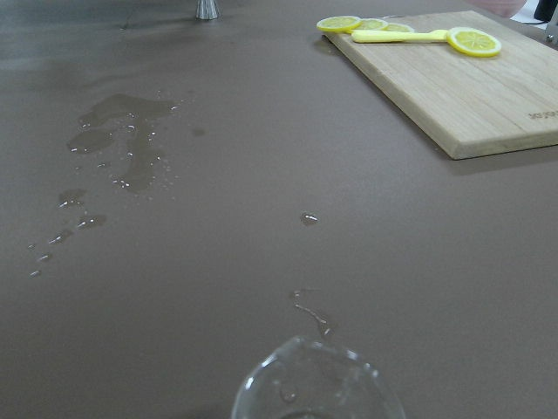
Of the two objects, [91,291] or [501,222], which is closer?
[91,291]

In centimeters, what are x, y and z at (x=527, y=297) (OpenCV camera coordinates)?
(13.8, 5.0, 22.5)

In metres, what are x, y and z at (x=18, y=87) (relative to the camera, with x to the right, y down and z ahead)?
(-0.278, -0.128, 0.428)

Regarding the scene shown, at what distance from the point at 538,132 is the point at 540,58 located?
18.8 cm

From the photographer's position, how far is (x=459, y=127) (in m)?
0.335

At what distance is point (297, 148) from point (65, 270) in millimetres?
195

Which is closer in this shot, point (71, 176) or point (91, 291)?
point (91, 291)

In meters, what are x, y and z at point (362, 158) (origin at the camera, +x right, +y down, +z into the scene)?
(0.067, -0.041, 0.330)

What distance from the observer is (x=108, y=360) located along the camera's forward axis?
0.638 feet

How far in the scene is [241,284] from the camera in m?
0.231

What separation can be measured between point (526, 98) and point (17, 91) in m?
0.510

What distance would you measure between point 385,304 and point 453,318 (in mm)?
36

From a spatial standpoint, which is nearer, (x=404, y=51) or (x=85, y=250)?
(x=85, y=250)

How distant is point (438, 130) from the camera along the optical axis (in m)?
0.339

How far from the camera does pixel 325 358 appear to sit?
0.195 meters

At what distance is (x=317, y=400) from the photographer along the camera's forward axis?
179 mm

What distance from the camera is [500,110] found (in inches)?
14.11

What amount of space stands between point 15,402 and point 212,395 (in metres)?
0.088

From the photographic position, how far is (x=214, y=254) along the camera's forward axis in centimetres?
24.8

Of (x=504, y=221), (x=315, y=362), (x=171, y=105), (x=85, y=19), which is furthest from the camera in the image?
(x=85, y=19)

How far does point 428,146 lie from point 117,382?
28.9 cm

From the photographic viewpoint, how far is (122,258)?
0.245 m

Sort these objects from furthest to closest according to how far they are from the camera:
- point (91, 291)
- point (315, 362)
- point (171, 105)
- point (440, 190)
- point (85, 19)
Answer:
point (85, 19)
point (171, 105)
point (440, 190)
point (91, 291)
point (315, 362)
